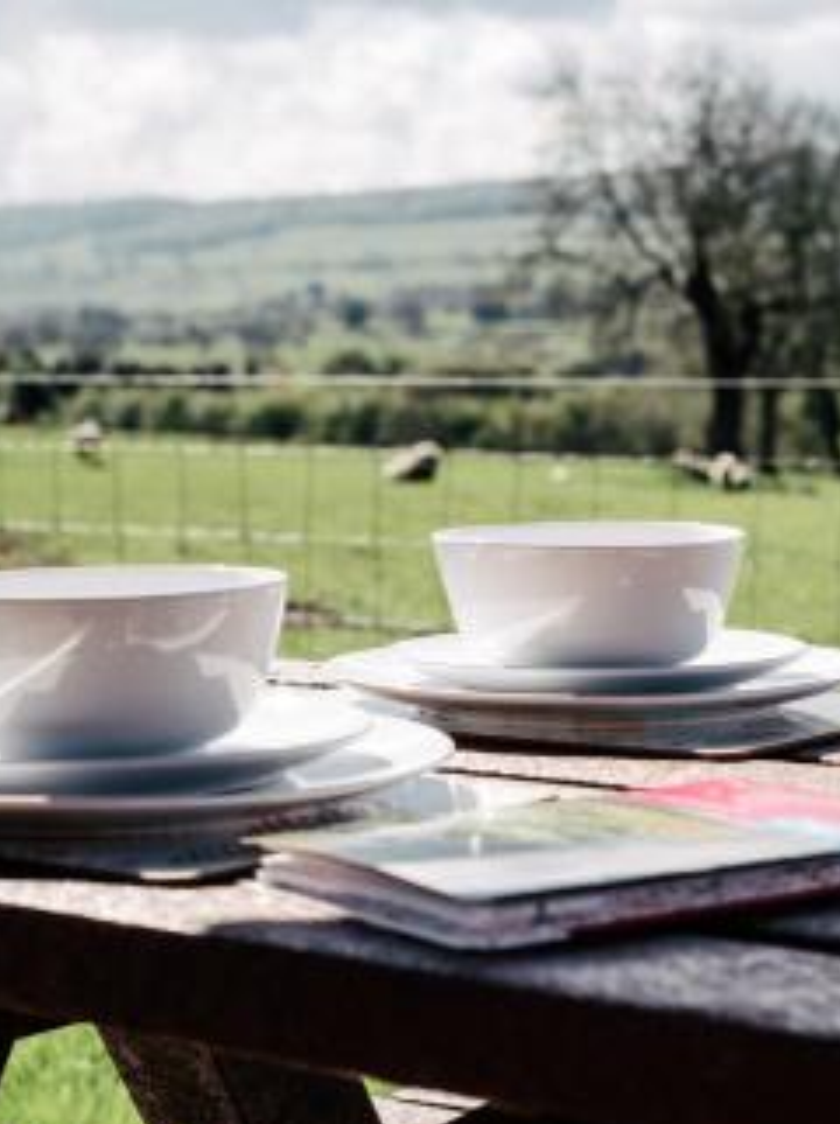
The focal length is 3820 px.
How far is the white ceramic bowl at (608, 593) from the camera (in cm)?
176.3
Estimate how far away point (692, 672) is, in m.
1.78
